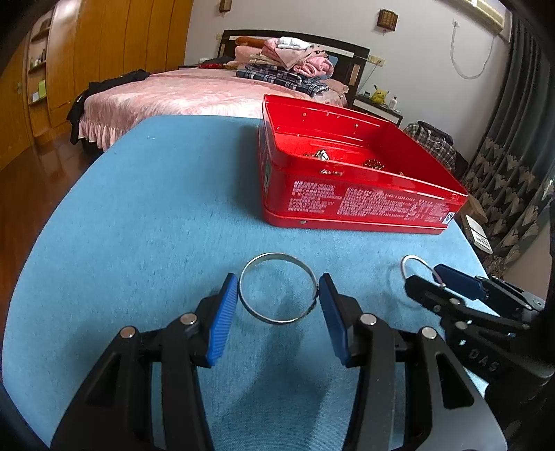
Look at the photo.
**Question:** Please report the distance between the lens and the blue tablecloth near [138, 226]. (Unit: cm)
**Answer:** about 15.3 cm

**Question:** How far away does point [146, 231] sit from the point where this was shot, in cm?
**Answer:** about 15.1 cm

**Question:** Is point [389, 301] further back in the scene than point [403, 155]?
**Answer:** nope

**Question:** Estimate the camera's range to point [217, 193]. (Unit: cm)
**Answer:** about 19.8 cm

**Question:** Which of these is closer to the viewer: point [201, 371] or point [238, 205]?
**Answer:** point [201, 371]

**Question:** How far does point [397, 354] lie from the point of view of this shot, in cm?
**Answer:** about 6.0 cm

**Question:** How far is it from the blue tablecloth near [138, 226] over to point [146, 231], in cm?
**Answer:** about 1.2 cm

